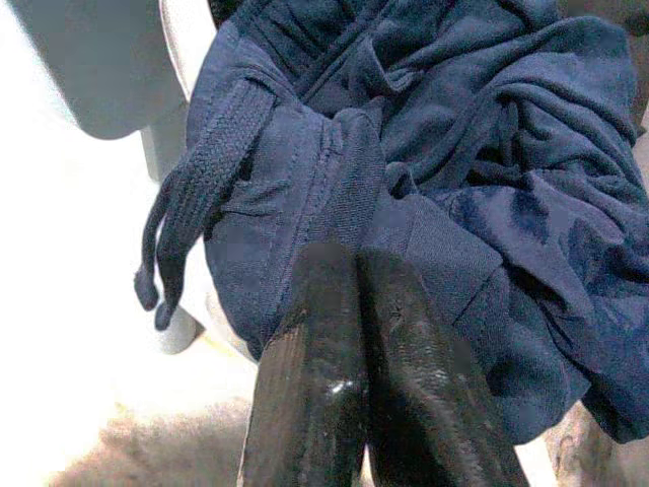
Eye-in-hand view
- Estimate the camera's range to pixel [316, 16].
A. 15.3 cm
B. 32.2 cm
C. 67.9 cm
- A
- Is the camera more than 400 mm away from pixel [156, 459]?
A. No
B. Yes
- B
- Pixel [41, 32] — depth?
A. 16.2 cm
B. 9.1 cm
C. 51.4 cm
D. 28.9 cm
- A
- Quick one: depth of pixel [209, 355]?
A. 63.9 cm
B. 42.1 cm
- A
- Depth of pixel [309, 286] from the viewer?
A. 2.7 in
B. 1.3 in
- A
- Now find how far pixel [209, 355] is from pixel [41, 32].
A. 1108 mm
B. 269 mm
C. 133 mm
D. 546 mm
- D
